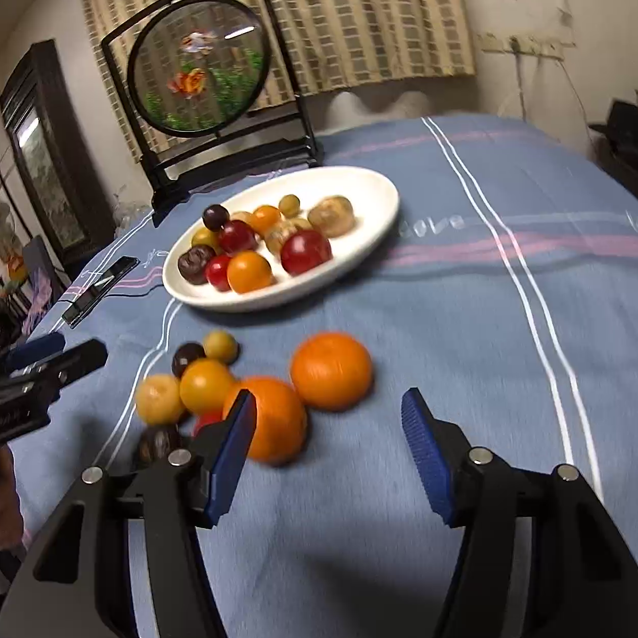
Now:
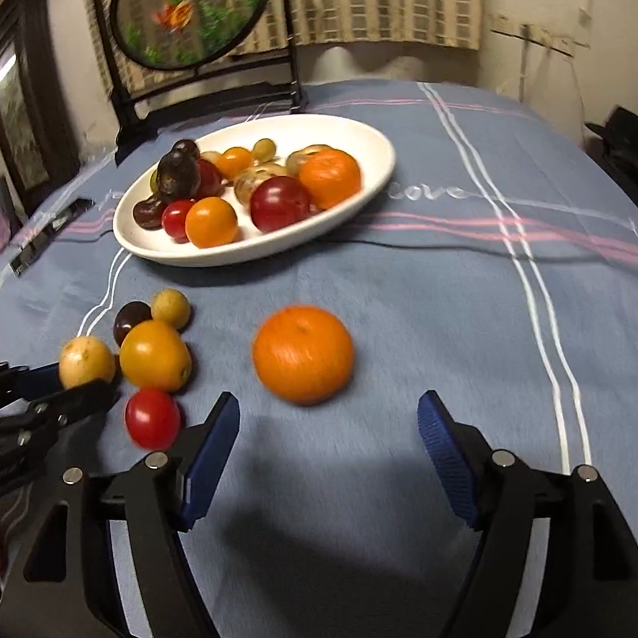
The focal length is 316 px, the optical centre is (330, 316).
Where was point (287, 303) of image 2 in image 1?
[316, 333]
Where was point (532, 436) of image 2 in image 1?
[532, 423]
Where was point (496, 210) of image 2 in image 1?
[493, 232]
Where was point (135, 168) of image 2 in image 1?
[173, 229]
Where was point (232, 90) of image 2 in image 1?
[254, 149]
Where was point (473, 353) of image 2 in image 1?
[474, 358]
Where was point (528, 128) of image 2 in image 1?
[525, 145]
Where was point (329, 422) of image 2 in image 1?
[354, 424]
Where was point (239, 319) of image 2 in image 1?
[279, 350]
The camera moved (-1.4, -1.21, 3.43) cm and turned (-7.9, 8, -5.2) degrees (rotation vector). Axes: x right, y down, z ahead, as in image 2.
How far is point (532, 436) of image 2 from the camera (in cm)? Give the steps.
In image 1: (532, 423)
Lens distortion: too large to triangulate
Estimated depth ≈ 11.7 cm
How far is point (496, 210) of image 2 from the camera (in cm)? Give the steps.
In image 1: (493, 232)
Lens distortion: too large to triangulate
Estimated depth ≈ 21.1 cm
